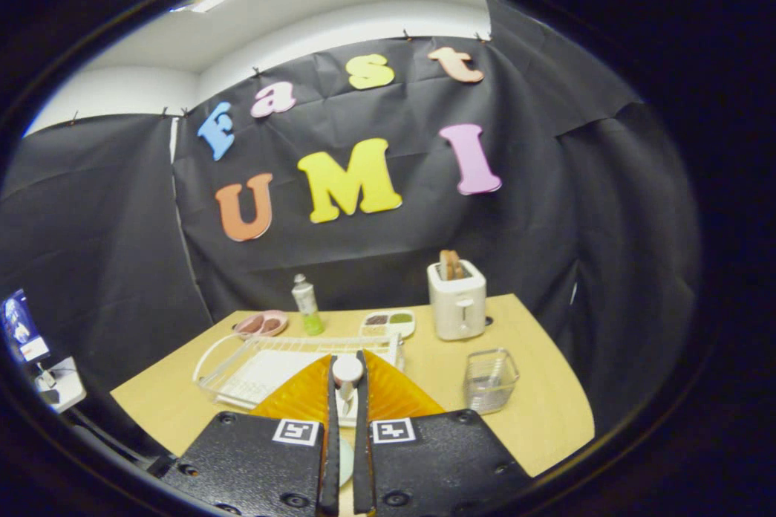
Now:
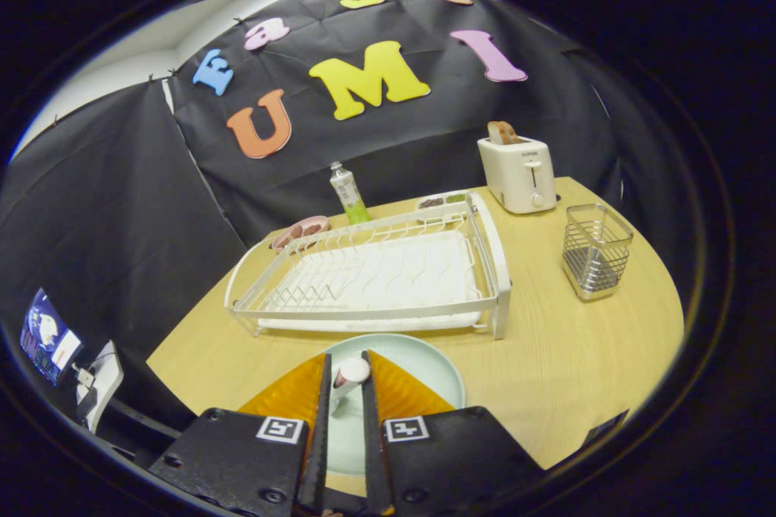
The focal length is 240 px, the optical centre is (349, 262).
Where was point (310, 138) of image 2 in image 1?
[285, 234]
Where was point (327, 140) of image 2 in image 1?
[300, 240]
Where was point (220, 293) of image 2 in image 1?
[189, 363]
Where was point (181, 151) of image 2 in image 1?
[170, 207]
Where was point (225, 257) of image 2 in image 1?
[190, 320]
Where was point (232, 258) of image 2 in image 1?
[198, 325]
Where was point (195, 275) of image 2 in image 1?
[161, 330]
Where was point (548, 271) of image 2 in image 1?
[454, 392]
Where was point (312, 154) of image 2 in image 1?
[284, 250]
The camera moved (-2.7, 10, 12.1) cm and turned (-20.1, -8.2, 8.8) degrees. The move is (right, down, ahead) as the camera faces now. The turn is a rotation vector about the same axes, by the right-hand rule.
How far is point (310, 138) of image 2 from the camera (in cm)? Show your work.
In image 1: (285, 234)
Lens distortion: too large to triangulate
Depth by eye ~ 74.2 cm
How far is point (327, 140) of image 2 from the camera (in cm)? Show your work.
In image 1: (300, 240)
Lens distortion: too large to triangulate
Depth by eye ~ 73.2 cm
